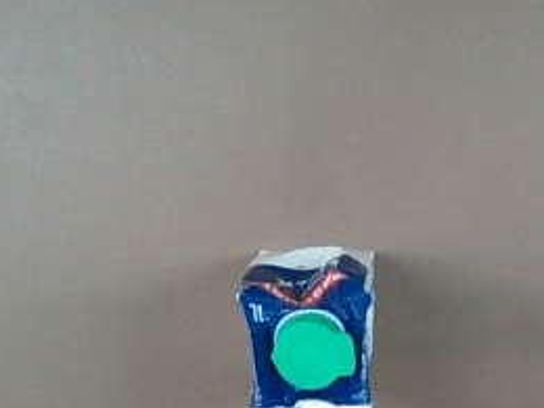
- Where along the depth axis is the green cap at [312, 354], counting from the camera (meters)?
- 0.340 m.
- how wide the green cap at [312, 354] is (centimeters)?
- 3.4 cm.
